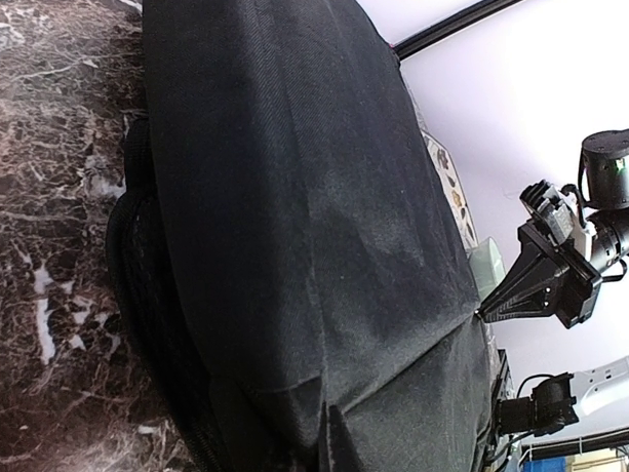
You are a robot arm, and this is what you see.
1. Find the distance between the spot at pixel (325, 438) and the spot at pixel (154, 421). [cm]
Just about 10.0 cm.
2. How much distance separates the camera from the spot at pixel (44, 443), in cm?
9.0 cm, roughly.
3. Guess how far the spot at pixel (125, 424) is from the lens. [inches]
Depth: 4.7 in.
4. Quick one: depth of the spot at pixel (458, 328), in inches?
Its depth is about 9.4 in.
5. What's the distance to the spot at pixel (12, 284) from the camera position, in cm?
It's about 10.1 cm away.
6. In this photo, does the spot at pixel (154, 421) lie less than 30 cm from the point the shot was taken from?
yes
